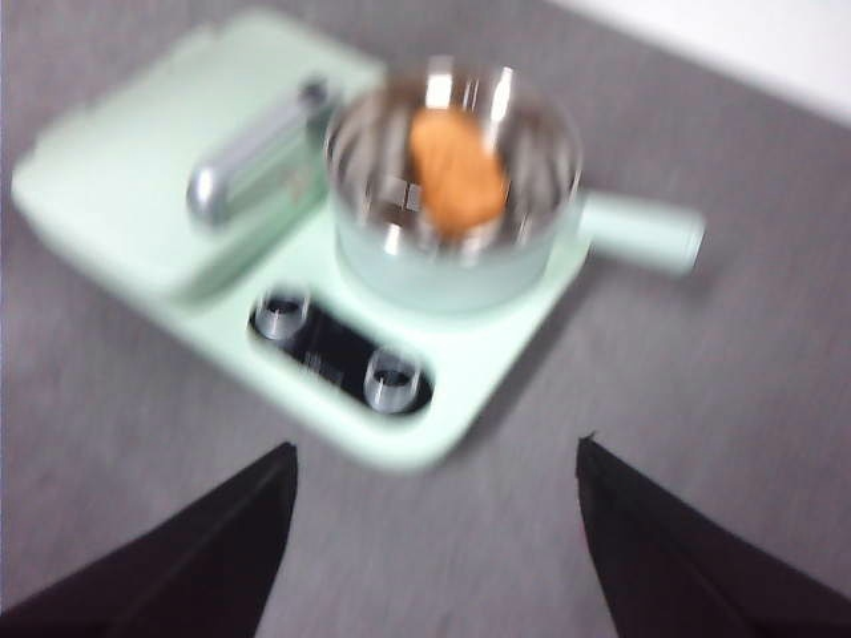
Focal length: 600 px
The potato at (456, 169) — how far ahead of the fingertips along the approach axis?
I'd say 27.0 centimeters.
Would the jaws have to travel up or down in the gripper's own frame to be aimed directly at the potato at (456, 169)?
It's up.
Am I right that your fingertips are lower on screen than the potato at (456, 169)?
Yes.
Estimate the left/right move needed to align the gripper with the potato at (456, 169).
1.2 centimeters to the right, roughly.
